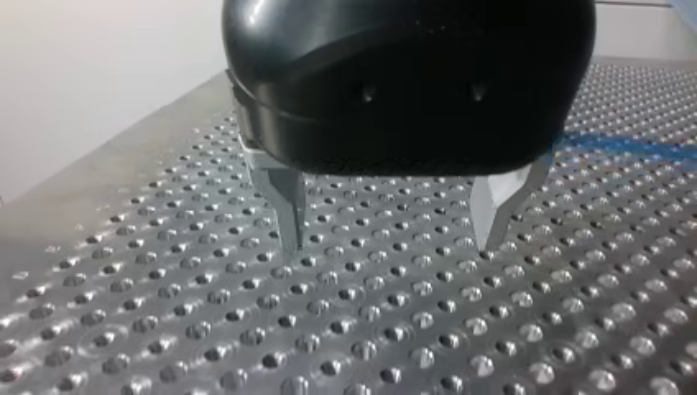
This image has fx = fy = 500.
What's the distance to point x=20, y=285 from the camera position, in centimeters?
19.8 centimeters
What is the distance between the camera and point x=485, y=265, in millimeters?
224 millimeters
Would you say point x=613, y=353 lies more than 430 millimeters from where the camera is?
no
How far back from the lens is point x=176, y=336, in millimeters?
178 millimeters
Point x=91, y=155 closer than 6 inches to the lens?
no
